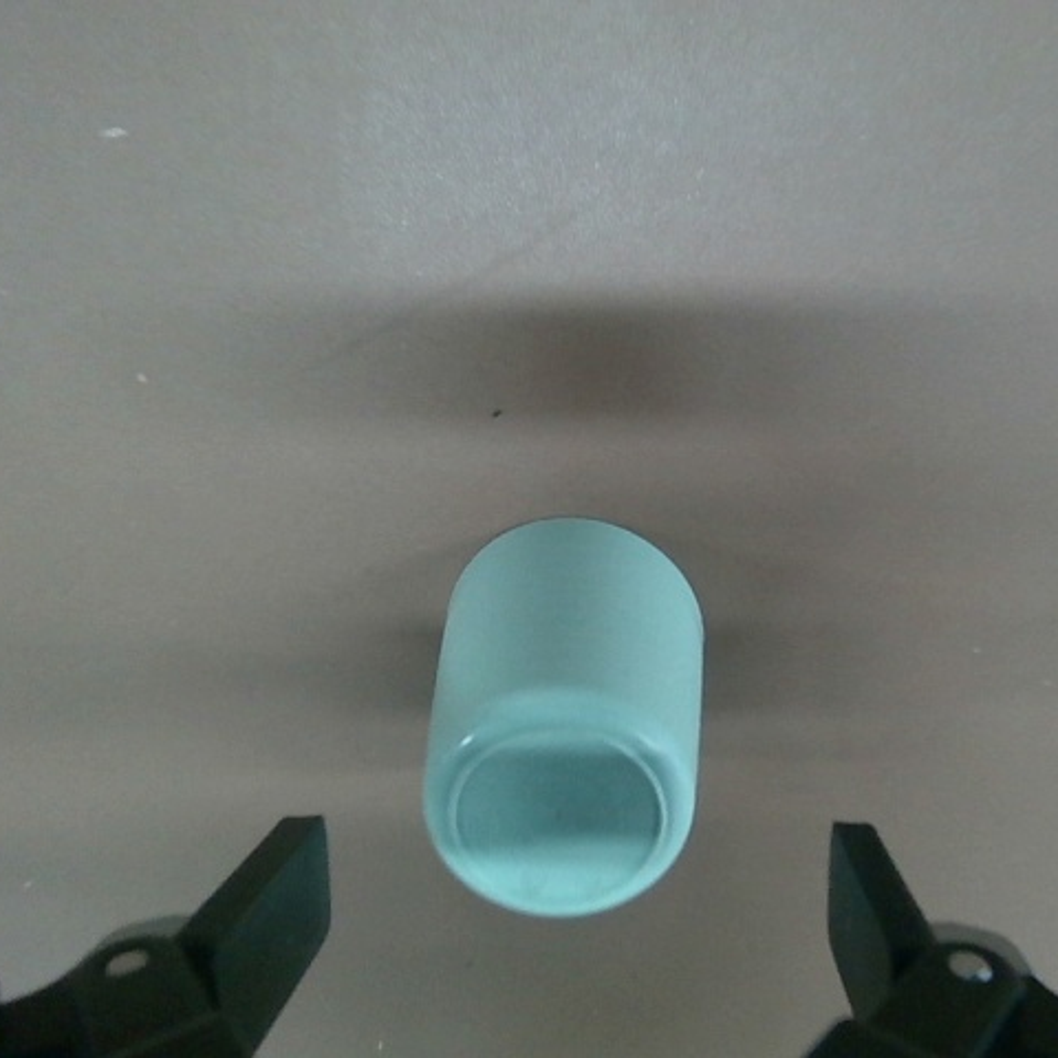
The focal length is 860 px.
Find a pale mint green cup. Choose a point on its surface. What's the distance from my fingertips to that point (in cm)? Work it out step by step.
Where the fingertips would meet: at (588, 843), depth: about 16.4 cm
Pale mint green cup: at (567, 693), depth: about 17.1 cm
Forward = object depth - fingertip depth = 17.1 - 16.4 = 0.7 cm
Right of the fingertips: about -0.5 cm
Down from the fingertips: about -2.8 cm
Distance = sqrt(forward^2 + right^2 + down^2) = sqrt(0.7^2 + (-0.5)^2 + (-2.8)^2) = 2.9 cm
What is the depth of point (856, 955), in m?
0.128
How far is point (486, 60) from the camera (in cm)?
20.1
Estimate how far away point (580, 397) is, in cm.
22.8
